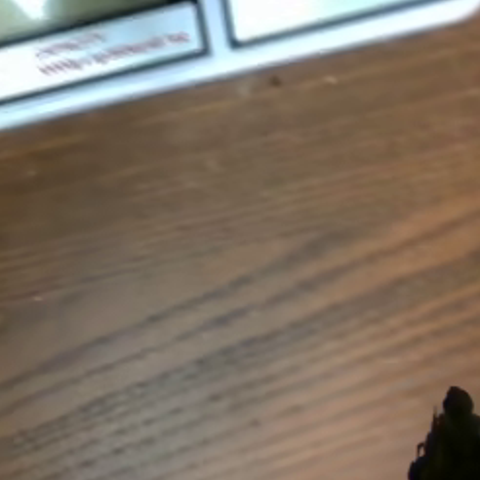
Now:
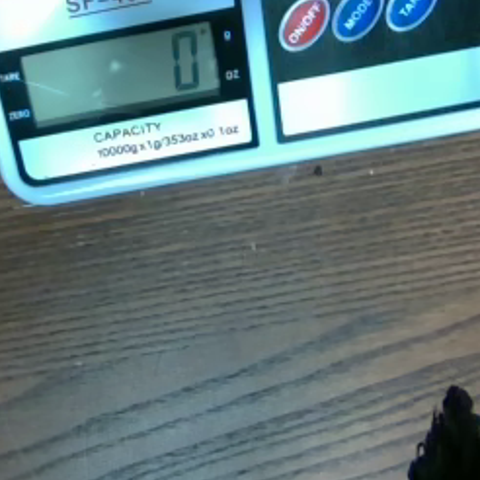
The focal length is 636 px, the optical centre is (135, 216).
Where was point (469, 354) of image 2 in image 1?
[437, 264]
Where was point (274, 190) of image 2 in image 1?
[230, 104]
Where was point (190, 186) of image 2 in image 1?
[142, 104]
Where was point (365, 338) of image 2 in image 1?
[332, 254]
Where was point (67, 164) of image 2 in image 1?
[7, 85]
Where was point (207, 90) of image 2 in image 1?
out of view
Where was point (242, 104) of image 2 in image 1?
[190, 8]
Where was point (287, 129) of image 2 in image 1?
[239, 34]
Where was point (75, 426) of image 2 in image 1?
[40, 363]
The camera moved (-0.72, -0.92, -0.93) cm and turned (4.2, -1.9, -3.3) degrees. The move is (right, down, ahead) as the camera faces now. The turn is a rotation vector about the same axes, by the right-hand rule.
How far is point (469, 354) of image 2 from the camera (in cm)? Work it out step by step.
In image 1: (437, 264)
Lens distortion: small
Corrected for the turn = (437, 264) rotated by (-4.2, 1.9, 3.3) degrees = (462, 331)
Parallax in y = 331 - 354 = -23 px
Pixels from centre = 331 - 216 = 115 px
Depth = (focal length * move down - pixels from centre * move ahead) / parallax = (636 * (-0.92) - 115 * (-0.93)) / (-23) = (-585.12 - (-106.95)) / (-23) = -478.17 / (-23) = 20.8 cm
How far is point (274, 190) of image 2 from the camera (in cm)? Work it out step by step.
In image 1: (230, 104)
Lens distortion: small
Corrected for the turn = (230, 104) rotated by (-4.2, 1.9, 3.3) degrees = (256, 157)
Parallax in y = 157 - 190 = -33 px
Pixels from centre = 157 - 216 = -59 px
Depth = (focal length * move down - pixels from centre * move ahead) / parallax = (636 * (-0.92) - (-59) * (-0.93)) / (-33) = (-585.12 - 54.87) / (-33) = -639.99 / (-33) = 19.4 cm
